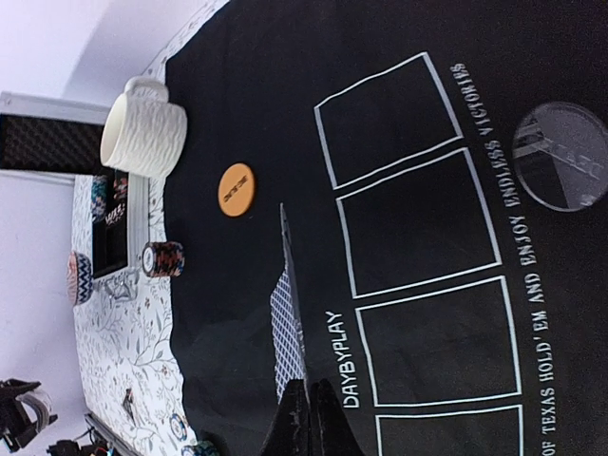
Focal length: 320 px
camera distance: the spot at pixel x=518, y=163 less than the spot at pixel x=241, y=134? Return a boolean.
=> true
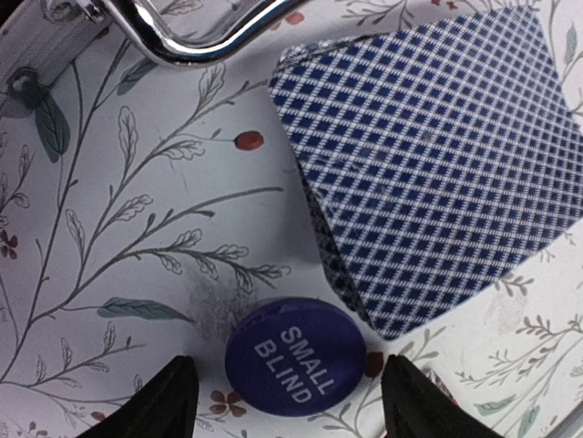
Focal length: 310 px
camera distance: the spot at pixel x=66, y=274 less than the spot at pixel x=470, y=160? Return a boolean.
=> false
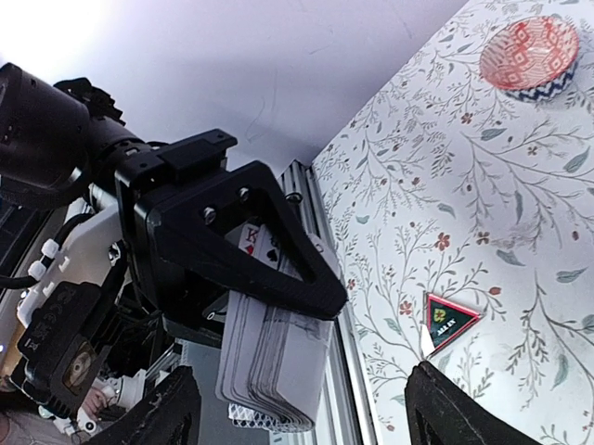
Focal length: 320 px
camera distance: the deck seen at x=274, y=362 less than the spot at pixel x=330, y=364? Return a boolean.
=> true
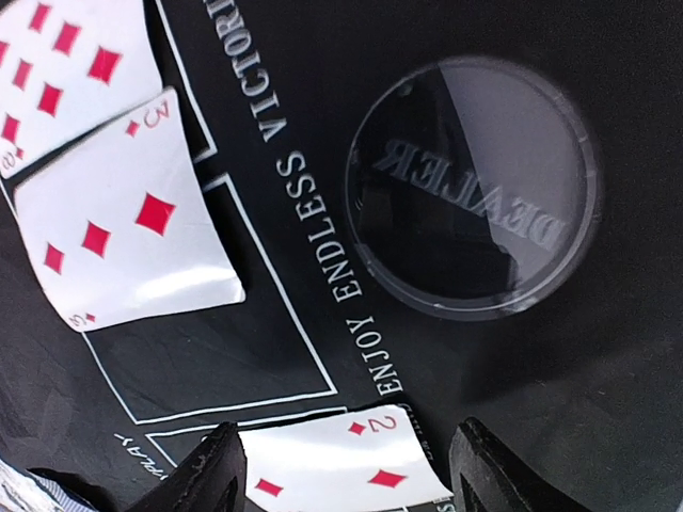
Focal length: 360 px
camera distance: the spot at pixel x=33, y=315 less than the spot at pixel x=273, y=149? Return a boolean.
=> false
